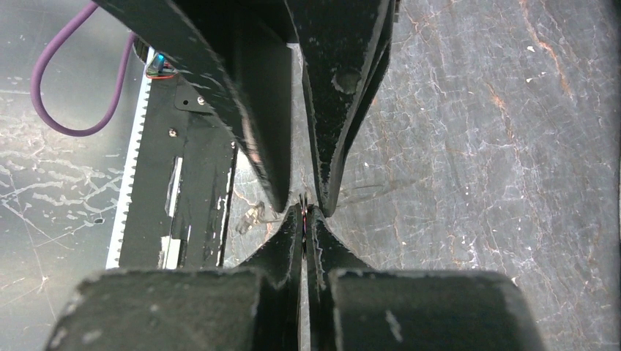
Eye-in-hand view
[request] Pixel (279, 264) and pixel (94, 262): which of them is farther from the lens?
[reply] pixel (94, 262)
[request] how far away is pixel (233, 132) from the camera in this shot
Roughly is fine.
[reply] 12 cm
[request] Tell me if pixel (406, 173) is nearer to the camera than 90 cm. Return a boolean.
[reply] true
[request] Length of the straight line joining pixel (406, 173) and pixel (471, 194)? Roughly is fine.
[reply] 9 cm
